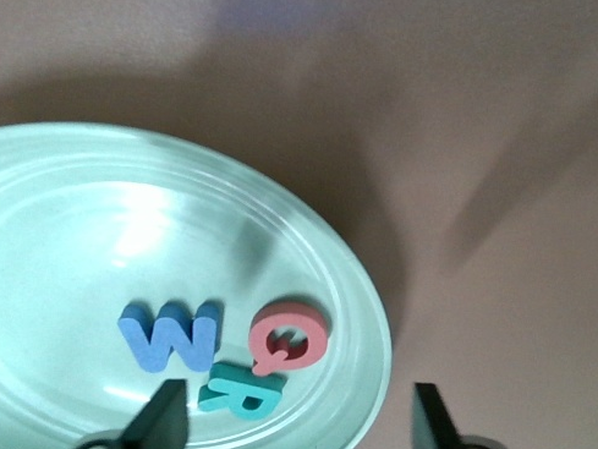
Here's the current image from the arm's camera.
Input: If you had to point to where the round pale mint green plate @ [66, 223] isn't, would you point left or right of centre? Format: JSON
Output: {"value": "right"}
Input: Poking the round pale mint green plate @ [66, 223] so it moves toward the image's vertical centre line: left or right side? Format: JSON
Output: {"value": "left"}
